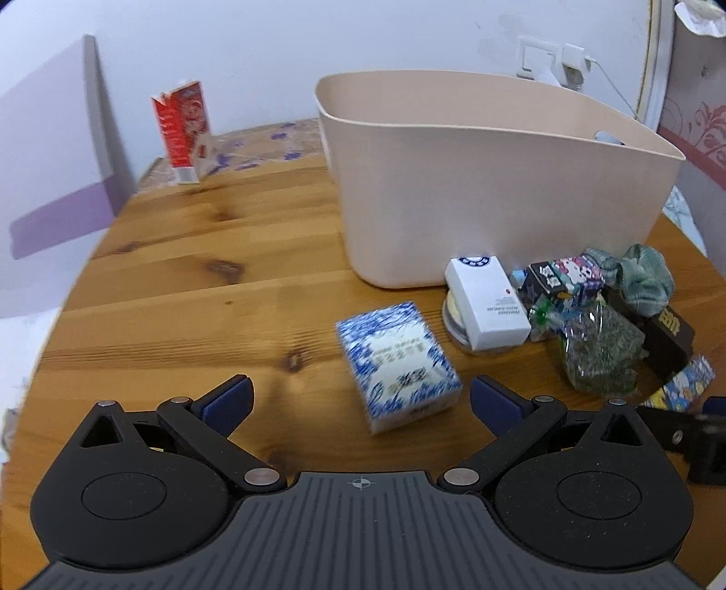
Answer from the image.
Of the surface at (272, 37) and the surface at (131, 391), the one in front from the camera's view is the surface at (131, 391).
The camera's distance to the surface at (334, 405) comes out to 6.9 inches.
When the surface at (213, 417) and the surface at (252, 307) are compared by camera distance, the farther is the surface at (252, 307).
The camera is separated from the surface at (581, 309) by 6.7 inches.
As the crow flies, the surface at (213, 417) to the surface at (334, 405) is 3.3 inches.
The 3D distance between the surface at (593, 185) and the surface at (252, 307) comes to 9.3 inches.
As the crow flies, the surface at (131, 391) to the surface at (581, 309) is 11.3 inches.
The z-distance from the camera to the surface at (593, 185) is 6.3 inches.
